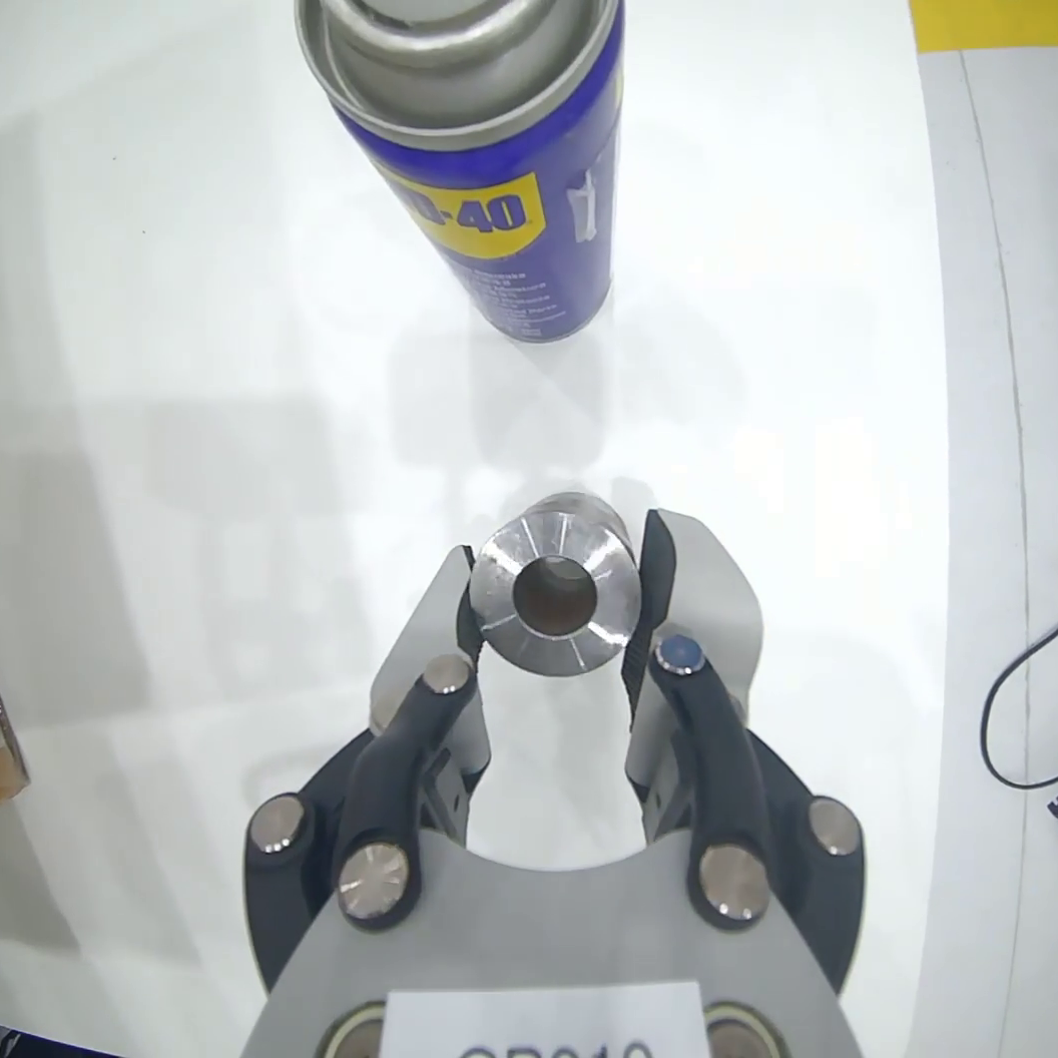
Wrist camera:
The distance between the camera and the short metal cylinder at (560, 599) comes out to 10.3 centimeters.
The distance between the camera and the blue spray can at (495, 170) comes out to 6.6 centimeters.
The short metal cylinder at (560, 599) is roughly 3.5 centimeters across.
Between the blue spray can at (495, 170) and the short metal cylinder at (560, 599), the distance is 7.6 centimeters.
